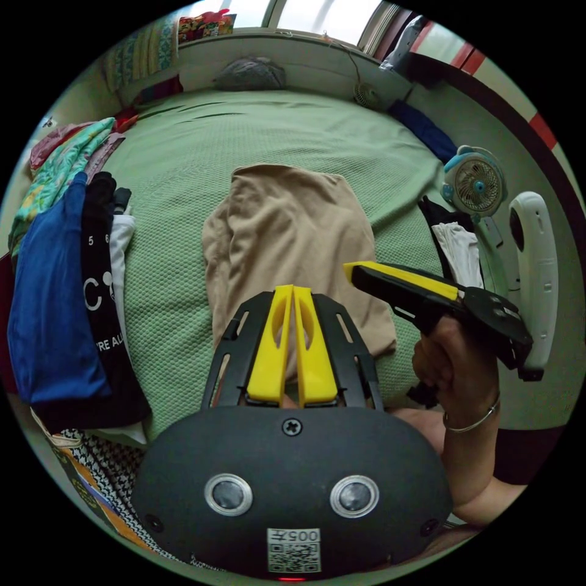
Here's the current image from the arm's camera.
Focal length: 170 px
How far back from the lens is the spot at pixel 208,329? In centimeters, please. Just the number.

21.2

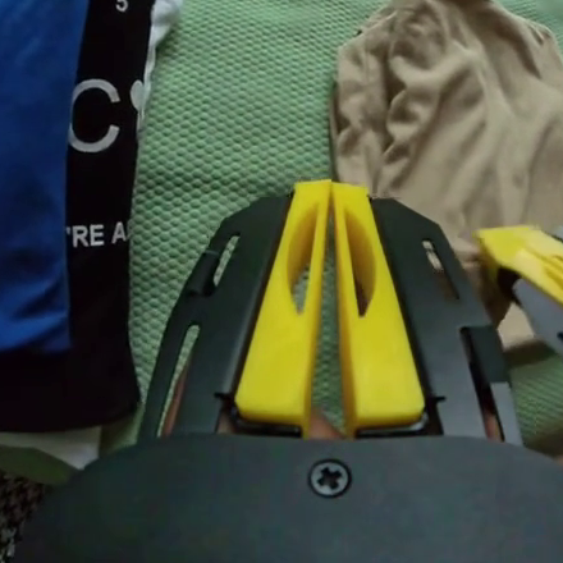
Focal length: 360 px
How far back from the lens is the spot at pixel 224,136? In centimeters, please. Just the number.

24.1

